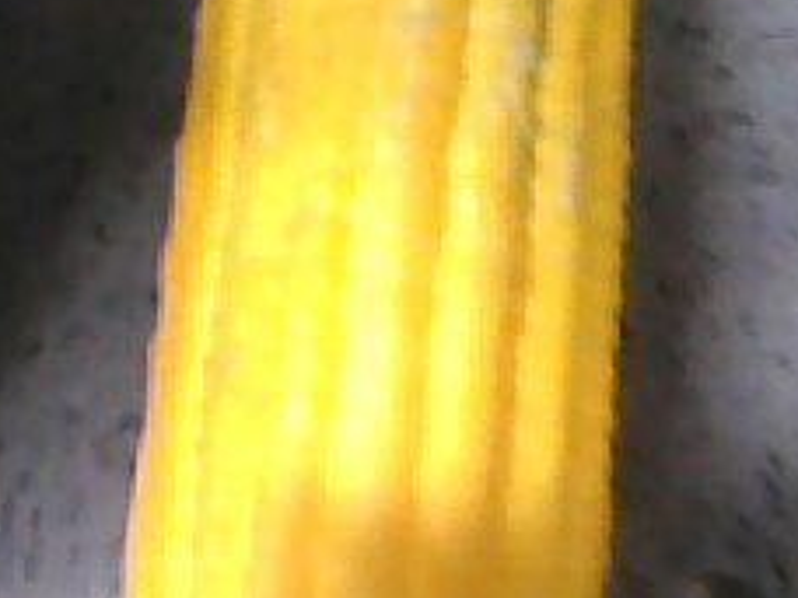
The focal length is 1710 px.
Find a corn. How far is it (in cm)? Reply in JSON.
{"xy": [376, 452], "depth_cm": 15.8}
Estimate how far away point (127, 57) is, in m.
0.224
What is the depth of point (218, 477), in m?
0.163
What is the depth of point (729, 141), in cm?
20.6
